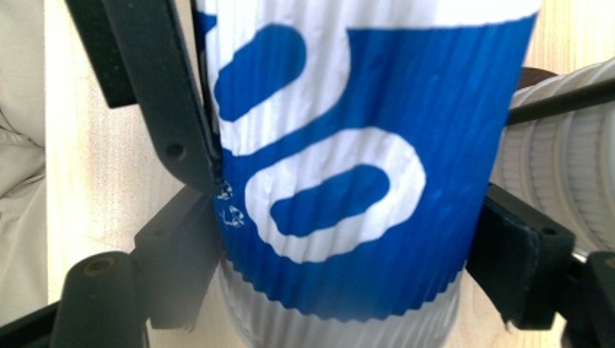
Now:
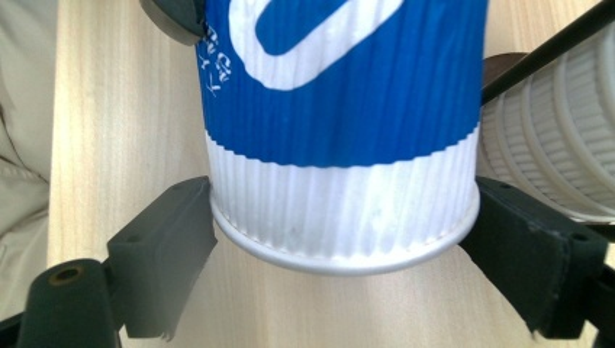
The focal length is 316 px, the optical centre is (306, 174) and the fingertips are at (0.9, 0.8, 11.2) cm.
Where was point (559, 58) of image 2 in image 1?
[566, 113]
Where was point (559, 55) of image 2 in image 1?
[565, 111]
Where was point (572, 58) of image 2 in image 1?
[579, 116]
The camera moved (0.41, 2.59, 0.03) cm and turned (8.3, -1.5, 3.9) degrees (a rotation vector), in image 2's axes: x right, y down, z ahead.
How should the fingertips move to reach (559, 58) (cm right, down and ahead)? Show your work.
In image 1: (566, 113)
Lens distortion: small
With the camera's turn undone = (566, 113) rotated by (-8.3, 1.5, -3.9) degrees = (571, 141)
Shift in y = 141 - 58 = 83 px
Pixels from centre = 141 - 174 = -33 px
Depth = (focal length * move down - pixels from centre * move ahead) / shift = (316 * 2.59 - (-33) * 0.03) / 83 = (818.44 - (-0.99)) / 83 = 819.43 / 83 = 9.9 cm
Right of the camera = (x - centre x) * depth / focal length = (559 - 306) * 9.9 / 316 = 7.9 cm
Down from the camera = (y - centre y) * depth / focal length = (58 - 174) * 9.9 / 316 = -3.6 cm
From the fingertips = (right, down, depth) - fingertips = (7.9, -3.6, 9.9) - (0.9, 0.8, 11.2) = (7.0, -4.4, -1.3) cm
Is that point where the fingertips would close? no
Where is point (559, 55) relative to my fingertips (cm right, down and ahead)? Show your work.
In image 1: (565, 111)
Lens distortion: small
With the camera's turn undone = (565, 111) rotated by (-8.3, 1.5, -3.9) degrees = (570, 139)
Shift in y = 139 - 55 = 84 px
Pixels from centre = 139 - 174 = -35 px
Depth = (focal length * move down - pixels from centre * move ahead) / shift = (316 * 2.59 - (-35) * 0.03) / 84 = (818.44 - (-1.05)) / 84 = 819.49 / 84 = 9.8 cm
Right of the camera = (x - centre x) * depth / focal length = (559 - 306) * 9.8 / 316 = 7.8 cm
Down from the camera = (y - centre y) * depth / focal length = (55 - 174) * 9.8 / 316 = -3.7 cm
From the fingertips = (right, down, depth) - fingertips = (7.8, -3.7, 9.8) - (0.9, 0.8, 11.2) = (6.9, -4.5, -1.4) cm
Is that point where the fingertips would close? no
